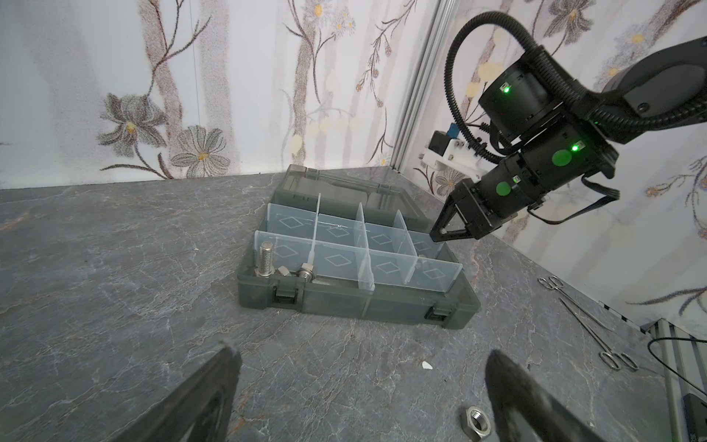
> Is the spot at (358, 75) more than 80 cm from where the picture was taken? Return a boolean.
False
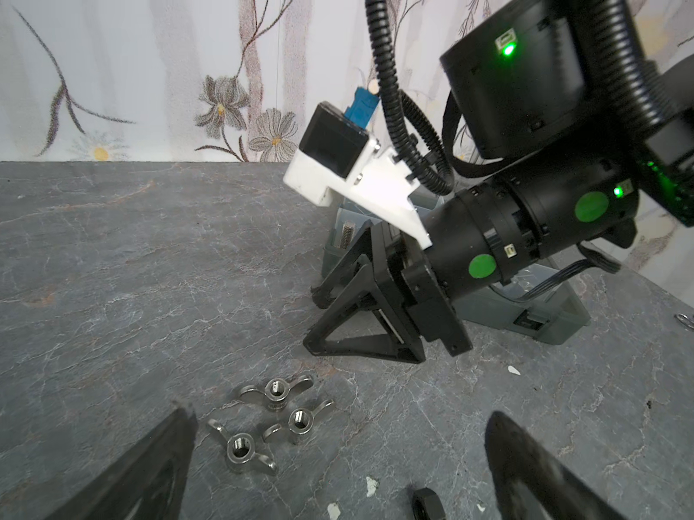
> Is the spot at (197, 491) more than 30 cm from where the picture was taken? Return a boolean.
False
